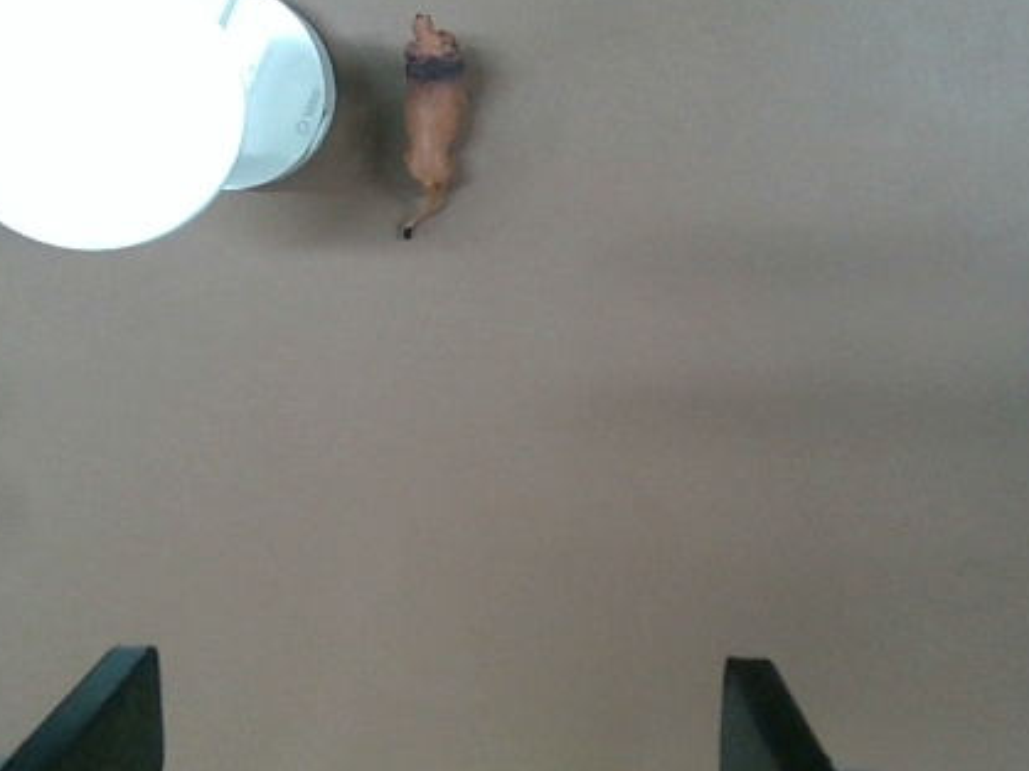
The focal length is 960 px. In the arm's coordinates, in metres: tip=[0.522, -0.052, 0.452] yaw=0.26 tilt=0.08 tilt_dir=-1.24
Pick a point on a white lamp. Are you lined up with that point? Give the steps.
White lamp: pixel (109, 94)
Going straight down, the gripper lands at: (482, 329)
Gap right in the image ≈ -0.137 m
Gap up in the image ≈ 0.127 m
Image right, in the arm's axes = (cos(yaw), sin(yaw)) = (cos(0.26), sin(0.26)) = (0.966, 0.257)
Image up, in the arm's axes = (-sin(yaw), cos(yaw)) = (-0.257, 0.966)
Move = gap right * image right + gap up * image up = -0.137 * (0.966, 0.257) + 0.127 * (-0.257, 0.966) = (-0.165, 0.087) m
Goal = tip + move = (0.522, -0.052) + (-0.165, 0.087) = (0.357, 0.035) m
Length of the move = sqrt((-0.165)^2 + 0.087^2) = 0.187 m
Lined up (within 0.02 m)? 0.187 >= 0.02, so no
